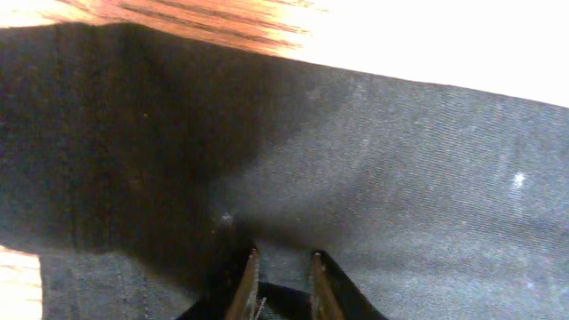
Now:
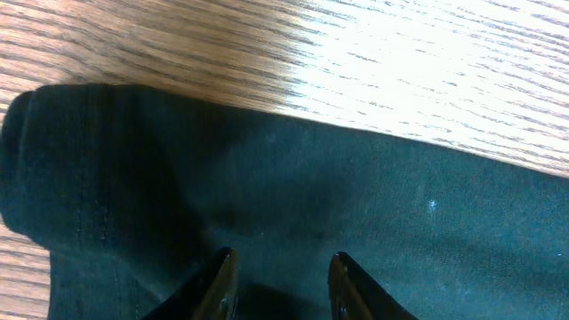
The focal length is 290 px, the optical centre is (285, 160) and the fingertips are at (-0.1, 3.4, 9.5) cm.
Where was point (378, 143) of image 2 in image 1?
[453, 98]
